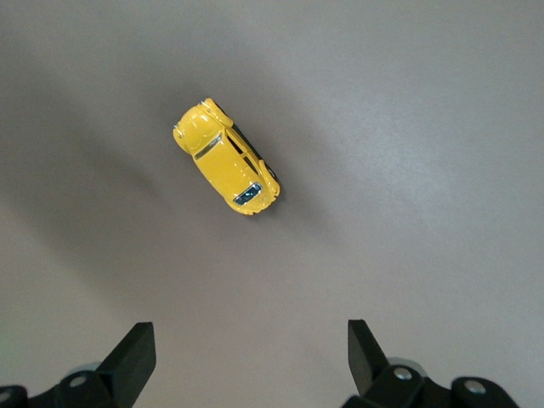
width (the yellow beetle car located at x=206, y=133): 4.4 cm.
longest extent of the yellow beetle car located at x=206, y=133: 9.4 cm.
